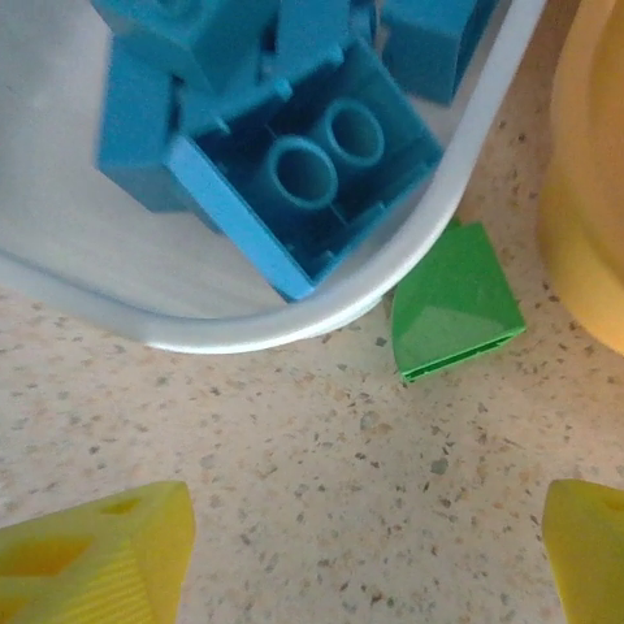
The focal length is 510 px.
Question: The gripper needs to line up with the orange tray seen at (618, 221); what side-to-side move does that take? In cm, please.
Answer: 4.1 centimetres to the right.

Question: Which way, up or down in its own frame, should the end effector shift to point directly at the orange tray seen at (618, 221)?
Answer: Up.

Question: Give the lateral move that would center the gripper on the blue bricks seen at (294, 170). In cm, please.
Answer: 1.4 centimetres to the left.

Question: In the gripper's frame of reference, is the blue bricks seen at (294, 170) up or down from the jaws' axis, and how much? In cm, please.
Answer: 5.4 centimetres up.

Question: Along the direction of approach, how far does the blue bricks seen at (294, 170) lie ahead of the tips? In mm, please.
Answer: About 34 millimetres.

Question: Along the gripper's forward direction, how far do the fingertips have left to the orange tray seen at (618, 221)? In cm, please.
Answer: About 1.4 centimetres.

